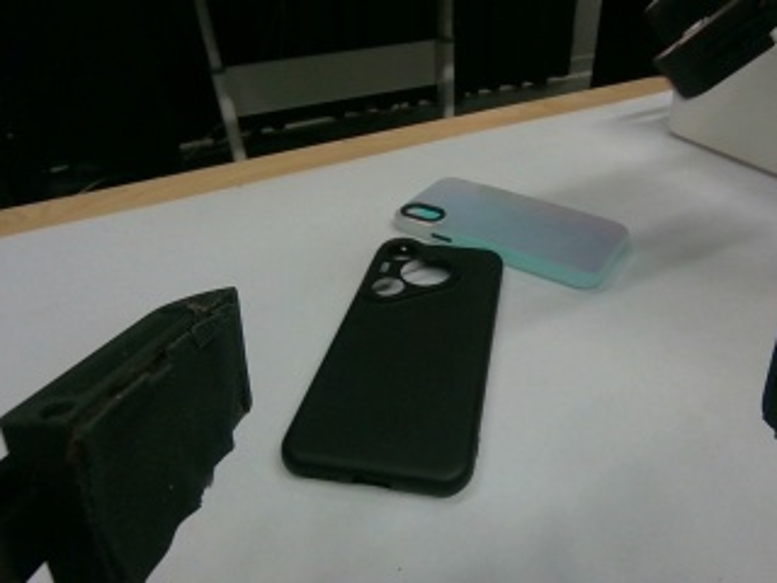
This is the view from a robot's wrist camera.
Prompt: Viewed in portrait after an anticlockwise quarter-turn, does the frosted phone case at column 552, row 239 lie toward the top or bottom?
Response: top

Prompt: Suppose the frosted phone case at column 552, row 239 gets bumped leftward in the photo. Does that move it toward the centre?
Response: yes

